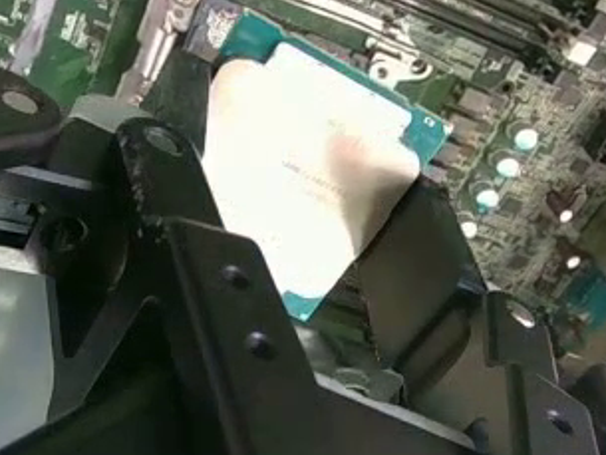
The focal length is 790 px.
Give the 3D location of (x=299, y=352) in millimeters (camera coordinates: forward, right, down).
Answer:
(82, -1, 13)

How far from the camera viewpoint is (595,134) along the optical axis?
287mm

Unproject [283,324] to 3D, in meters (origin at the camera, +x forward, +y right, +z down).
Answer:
(0.084, -0.002, 0.010)

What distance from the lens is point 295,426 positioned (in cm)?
7.2

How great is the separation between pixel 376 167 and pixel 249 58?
3.2 cm

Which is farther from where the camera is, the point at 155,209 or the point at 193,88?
the point at 193,88

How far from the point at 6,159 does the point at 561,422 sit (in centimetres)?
7.5

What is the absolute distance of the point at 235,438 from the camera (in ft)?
0.222

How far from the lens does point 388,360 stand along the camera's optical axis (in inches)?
5.35

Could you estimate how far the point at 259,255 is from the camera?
0.306 feet

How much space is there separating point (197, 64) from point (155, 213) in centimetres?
5.0

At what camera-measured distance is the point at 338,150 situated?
0.145m

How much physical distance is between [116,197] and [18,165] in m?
0.013

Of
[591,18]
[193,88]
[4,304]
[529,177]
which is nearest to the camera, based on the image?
[193,88]

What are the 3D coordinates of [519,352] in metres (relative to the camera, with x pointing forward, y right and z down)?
(0.113, 0.030, 0.017)

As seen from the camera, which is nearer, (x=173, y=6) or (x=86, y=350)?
(x=86, y=350)

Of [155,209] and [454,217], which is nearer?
[155,209]

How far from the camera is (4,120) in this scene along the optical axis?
3.78 inches

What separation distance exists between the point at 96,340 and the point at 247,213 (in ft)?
0.185

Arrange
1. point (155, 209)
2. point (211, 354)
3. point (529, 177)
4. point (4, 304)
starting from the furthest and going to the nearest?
point (529, 177) > point (4, 304) > point (155, 209) > point (211, 354)

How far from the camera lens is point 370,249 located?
0.155 meters

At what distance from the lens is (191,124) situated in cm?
12.4

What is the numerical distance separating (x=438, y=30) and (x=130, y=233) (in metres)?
0.191
